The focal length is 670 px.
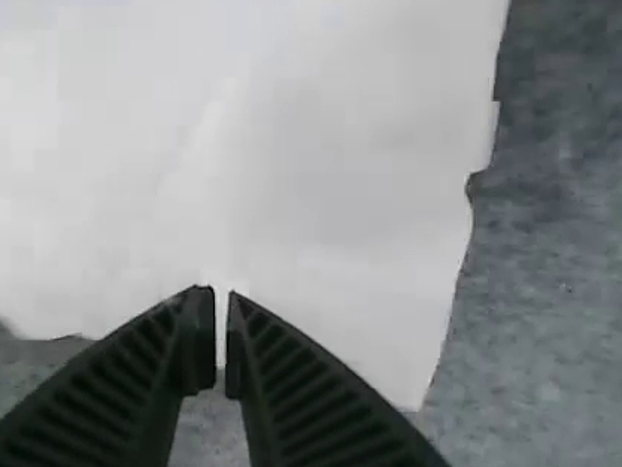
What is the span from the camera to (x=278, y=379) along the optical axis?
10.7 centimetres

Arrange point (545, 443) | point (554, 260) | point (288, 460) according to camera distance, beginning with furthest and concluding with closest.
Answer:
point (545, 443) → point (554, 260) → point (288, 460)

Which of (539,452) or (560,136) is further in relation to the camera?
(539,452)

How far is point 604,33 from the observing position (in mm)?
154

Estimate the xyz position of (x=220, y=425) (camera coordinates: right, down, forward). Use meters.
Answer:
(-0.026, 0.056, 0.197)

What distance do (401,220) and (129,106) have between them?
0.072 metres

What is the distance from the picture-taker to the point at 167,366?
0.108 metres

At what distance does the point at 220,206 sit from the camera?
0.165 metres

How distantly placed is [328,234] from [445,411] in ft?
0.225

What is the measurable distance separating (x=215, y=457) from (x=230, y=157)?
9.4cm

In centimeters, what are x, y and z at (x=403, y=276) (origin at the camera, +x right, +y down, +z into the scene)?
(2.4, 1.1, 17.6)

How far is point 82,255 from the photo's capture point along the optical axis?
0.556 ft

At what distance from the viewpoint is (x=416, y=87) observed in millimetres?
156

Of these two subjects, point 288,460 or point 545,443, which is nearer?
point 288,460

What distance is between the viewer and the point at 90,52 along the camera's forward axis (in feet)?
0.485

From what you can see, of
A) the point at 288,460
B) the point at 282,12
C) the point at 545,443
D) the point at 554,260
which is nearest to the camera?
the point at 288,460

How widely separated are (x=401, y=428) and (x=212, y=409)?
0.358 ft

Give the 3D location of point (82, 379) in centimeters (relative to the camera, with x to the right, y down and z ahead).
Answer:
(-3.5, 2.2, 10.2)

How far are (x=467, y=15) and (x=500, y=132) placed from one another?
29 mm

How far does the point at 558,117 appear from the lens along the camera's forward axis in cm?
16.2

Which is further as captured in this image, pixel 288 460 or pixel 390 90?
pixel 390 90

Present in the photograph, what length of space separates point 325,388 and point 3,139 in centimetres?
10.2

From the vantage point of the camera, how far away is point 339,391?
103 mm
